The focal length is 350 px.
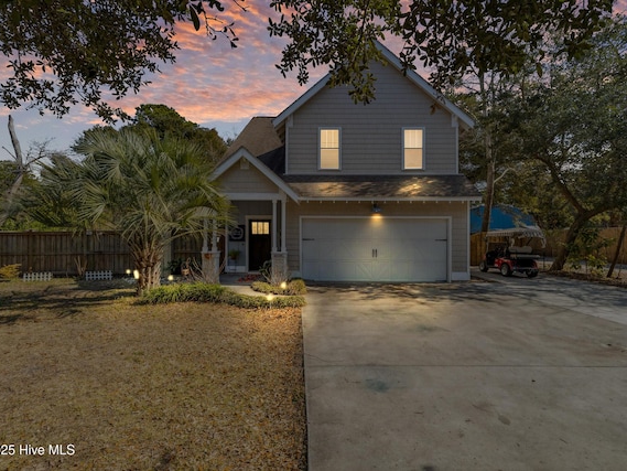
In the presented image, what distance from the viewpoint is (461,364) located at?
4855 millimetres

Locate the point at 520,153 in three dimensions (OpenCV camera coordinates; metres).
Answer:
(9.37, -3.69, 15.22)

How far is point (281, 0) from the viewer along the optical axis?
18.2ft

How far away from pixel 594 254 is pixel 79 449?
18.1 m

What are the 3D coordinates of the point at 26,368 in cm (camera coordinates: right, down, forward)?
(-384, 179, 479)

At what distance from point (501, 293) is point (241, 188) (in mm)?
8877

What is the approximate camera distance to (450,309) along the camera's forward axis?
27.5ft

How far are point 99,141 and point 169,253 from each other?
18.3 ft

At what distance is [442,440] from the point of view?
121 inches

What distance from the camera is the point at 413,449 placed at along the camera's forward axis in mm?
2940

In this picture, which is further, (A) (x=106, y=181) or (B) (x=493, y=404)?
(A) (x=106, y=181)

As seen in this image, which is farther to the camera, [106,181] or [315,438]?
[106,181]

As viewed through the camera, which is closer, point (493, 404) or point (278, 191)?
point (493, 404)

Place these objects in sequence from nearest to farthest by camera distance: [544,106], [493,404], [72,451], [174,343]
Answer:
[72,451]
[493,404]
[174,343]
[544,106]

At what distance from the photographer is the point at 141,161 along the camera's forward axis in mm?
8608

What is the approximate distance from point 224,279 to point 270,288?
10.1 feet

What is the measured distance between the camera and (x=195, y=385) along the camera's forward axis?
4.20 metres

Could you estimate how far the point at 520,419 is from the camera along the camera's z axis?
3394mm

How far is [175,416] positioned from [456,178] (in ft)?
40.1

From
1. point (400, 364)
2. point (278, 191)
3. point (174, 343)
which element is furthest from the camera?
point (278, 191)

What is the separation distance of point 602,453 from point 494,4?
4.87 meters

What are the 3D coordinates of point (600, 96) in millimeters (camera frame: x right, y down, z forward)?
(10649, -5160, 12394)

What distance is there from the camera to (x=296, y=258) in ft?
42.6
